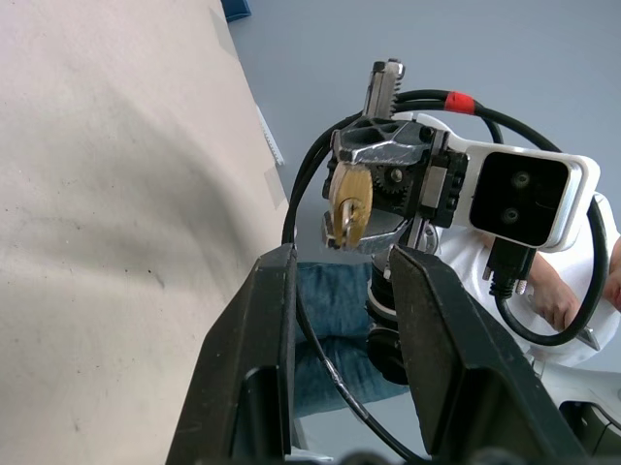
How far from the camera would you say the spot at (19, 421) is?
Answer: around 11 centimeters
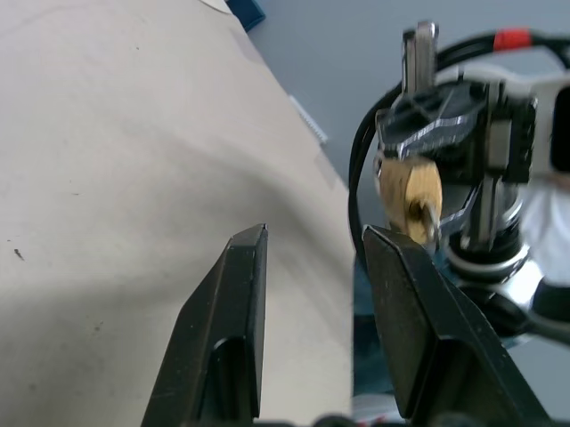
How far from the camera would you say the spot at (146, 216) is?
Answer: around 16 centimeters
